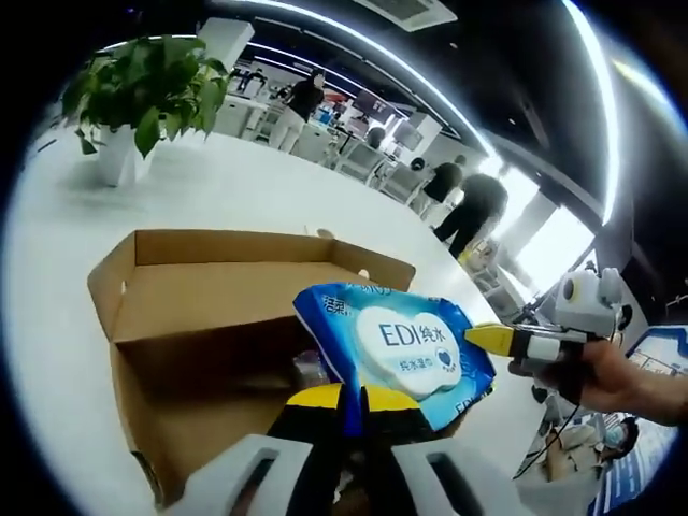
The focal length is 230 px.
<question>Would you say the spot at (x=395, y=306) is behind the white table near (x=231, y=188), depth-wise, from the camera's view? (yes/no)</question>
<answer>no</answer>
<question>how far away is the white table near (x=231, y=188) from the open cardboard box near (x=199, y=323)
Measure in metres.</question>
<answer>0.397 metres</answer>
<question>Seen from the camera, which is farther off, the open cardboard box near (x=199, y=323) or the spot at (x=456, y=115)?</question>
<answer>the spot at (x=456, y=115)</answer>
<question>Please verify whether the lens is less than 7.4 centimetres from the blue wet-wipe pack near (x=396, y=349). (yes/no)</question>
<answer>no</answer>
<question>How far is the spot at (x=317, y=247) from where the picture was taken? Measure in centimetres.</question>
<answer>34.2 centimetres</answer>
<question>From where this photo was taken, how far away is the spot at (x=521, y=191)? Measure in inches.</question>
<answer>135.4 inches</answer>
